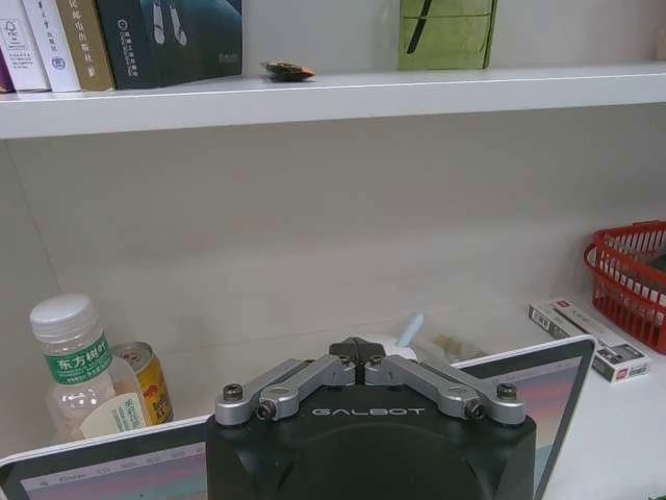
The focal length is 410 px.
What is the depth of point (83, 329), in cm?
29.7
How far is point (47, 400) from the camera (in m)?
0.314
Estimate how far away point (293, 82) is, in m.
0.268
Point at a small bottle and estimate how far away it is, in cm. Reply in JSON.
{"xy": [68, 330], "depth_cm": 28.9}
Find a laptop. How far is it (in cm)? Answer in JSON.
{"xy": [153, 463], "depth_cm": 18.6}
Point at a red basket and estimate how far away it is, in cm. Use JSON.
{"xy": [630, 289], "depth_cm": 54.1}
